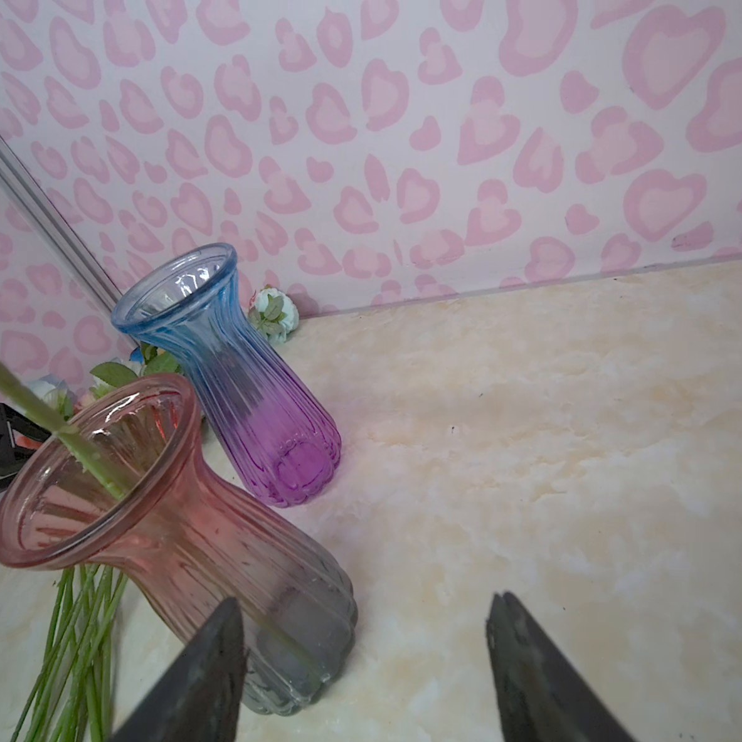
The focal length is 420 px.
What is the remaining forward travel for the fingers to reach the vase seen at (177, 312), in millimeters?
205 mm

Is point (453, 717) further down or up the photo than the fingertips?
down

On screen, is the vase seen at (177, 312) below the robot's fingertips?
no

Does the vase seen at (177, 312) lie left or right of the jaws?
left

